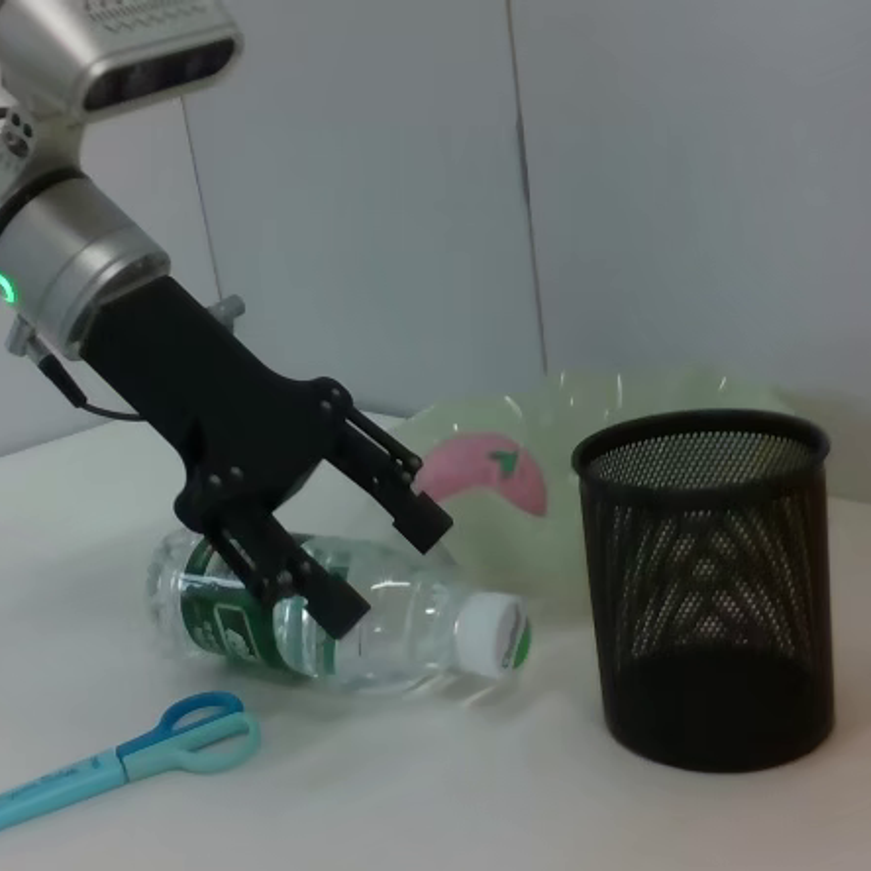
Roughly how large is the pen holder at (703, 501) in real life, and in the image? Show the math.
True size ≈ 12.7 cm
Edges: (700, 413), (706, 770)
Size in pixels = √((706 − 700)² + (770 − 413)²) = 357 px
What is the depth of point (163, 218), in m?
1.01
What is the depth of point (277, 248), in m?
0.95
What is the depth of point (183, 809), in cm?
43.6
